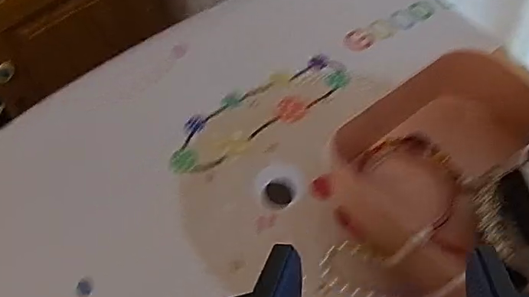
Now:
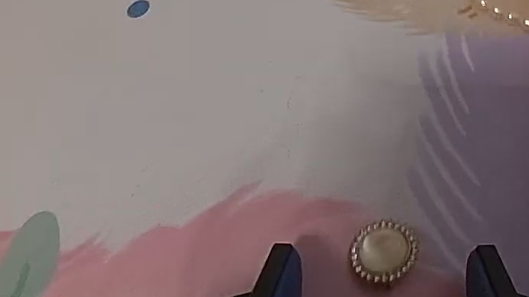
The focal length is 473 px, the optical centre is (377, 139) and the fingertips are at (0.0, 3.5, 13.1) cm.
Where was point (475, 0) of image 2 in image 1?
[329, 279]
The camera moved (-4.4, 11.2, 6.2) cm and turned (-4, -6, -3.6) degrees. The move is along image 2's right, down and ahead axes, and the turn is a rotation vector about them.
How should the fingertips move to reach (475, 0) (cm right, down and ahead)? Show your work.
In image 1: (329, 279)
Lens distortion: small
Without the rotation = (329, 279) rotated by (4, 6, 3.6) degrees = (372, 241)
Parallax in y = 241 − 0 = 241 px
Pixels from centre = 241 − 139 = 102 px
Depth = (focal length × move down − pixels from centre × move ahead) / parallax = (473 × 11.2 − 102 × 6.2) / 241 = (5297.6 − 632.4) / 241 = 4665.2 / 241 = 19.4 cm
Right of the camera ≈ 4.2 cm
Down from the camera ≈ -6.0 cm
From the fingertips = (right, down, depth) − fingertips = (4.2, -6.0, 19.4) − (0.0, 3.5, 13.1) = (4.2, -9.5, 6.3) cm
Between the fingers? no
